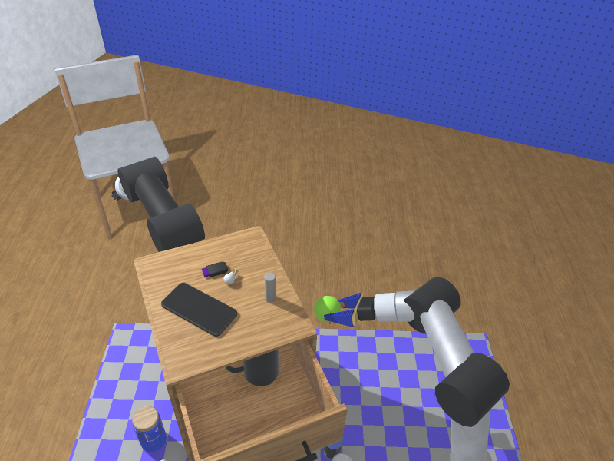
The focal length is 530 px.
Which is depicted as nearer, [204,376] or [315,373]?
[315,373]

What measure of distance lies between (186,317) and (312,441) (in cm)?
32.1

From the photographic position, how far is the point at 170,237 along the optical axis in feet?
3.974

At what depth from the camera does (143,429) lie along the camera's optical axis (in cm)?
125.2

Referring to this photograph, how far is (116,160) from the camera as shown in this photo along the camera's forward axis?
2771 mm

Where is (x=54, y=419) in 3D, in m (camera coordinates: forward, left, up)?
(2.226, 1.064, -0.798)

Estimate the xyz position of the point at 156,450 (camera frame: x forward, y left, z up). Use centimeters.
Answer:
(133.2, 38.1, -55.5)

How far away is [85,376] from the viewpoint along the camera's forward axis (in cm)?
237.4

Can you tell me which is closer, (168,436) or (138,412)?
(138,412)

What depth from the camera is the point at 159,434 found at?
129.9cm

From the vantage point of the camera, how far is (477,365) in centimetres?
90.5

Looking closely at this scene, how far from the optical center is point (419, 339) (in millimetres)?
1606

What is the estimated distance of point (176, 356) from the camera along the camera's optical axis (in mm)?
940

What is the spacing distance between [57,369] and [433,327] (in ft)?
6.511

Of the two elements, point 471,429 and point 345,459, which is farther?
point 345,459

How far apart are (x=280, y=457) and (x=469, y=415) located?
1.077 feet

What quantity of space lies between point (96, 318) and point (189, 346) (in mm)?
1855

